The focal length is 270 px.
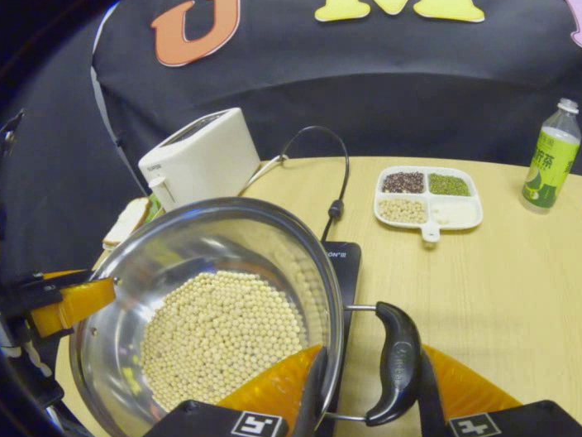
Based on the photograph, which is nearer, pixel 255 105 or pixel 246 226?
pixel 246 226

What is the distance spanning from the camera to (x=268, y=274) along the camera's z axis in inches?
9.33

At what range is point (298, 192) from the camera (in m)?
0.462

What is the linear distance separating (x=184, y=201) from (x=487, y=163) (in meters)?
0.560

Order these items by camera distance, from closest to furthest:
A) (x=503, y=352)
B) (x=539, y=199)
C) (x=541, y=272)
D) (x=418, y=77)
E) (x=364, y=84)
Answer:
(x=503, y=352), (x=541, y=272), (x=539, y=199), (x=418, y=77), (x=364, y=84)

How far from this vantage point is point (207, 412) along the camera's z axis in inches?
2.54

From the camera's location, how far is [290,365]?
0.372 ft

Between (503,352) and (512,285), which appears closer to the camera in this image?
(503,352)

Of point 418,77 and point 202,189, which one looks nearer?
point 202,189

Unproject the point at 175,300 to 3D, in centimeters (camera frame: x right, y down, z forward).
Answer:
(-13.1, 9.2, 25.5)

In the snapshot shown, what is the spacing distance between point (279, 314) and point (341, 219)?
0.699 ft

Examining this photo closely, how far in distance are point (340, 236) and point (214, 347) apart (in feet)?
0.761

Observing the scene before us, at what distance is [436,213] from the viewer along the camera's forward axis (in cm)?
32.7

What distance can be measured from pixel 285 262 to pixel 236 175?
0.313 metres

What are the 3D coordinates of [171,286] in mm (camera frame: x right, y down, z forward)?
(-138, 78, 265)

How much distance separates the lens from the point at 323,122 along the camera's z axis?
1.944ft

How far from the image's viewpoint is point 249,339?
202mm

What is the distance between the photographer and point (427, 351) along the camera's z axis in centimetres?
10.7

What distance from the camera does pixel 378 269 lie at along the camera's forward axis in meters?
0.298

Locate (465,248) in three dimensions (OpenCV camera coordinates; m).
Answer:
(0.219, 0.040, 0.280)

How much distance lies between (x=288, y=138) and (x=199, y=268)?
0.477 meters

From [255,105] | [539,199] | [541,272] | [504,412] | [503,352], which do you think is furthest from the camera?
[255,105]

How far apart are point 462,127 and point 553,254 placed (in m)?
0.399
